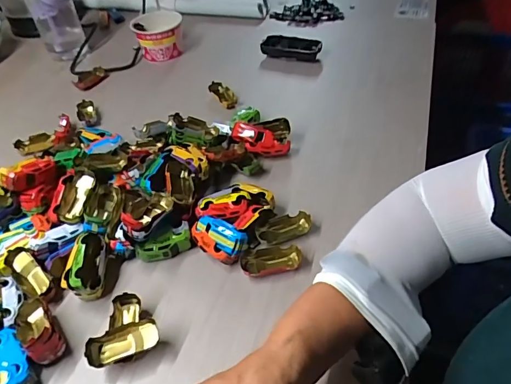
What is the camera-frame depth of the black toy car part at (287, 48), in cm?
70.1
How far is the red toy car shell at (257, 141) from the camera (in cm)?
56.1
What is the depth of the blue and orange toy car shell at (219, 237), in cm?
46.5
